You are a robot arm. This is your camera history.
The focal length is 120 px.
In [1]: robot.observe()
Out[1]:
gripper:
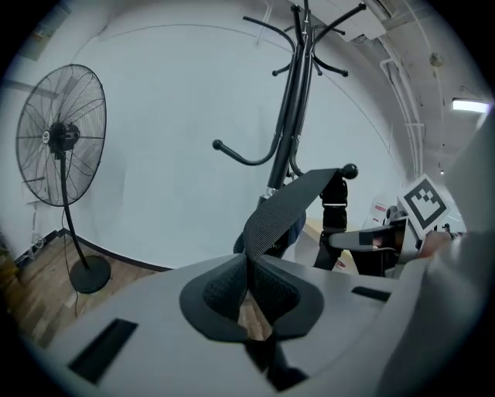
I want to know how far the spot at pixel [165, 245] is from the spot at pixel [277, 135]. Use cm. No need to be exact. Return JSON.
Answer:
{"value_cm": 103}
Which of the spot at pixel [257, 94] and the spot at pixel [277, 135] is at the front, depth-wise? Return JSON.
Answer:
{"value": "spot at pixel [277, 135]"}
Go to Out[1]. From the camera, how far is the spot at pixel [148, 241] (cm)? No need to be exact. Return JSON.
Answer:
{"value_cm": 72}
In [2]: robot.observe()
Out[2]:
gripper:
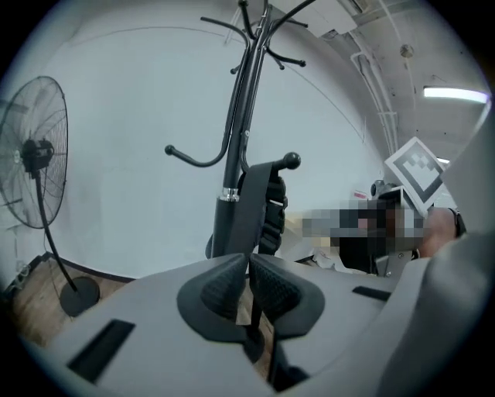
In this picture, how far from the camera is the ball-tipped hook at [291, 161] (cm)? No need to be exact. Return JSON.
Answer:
{"value_cm": 13}
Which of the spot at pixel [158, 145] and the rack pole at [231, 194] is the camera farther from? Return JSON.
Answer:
{"value": "spot at pixel [158, 145]"}
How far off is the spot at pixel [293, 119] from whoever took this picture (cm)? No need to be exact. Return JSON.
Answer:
{"value_cm": 95}
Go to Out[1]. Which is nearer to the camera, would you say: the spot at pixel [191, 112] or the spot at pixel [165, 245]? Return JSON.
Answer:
{"value": "spot at pixel [191, 112]"}
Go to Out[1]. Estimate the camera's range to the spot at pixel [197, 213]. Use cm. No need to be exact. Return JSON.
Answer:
{"value_cm": 77}
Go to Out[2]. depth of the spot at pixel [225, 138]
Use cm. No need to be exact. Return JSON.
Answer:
{"value_cm": 22}
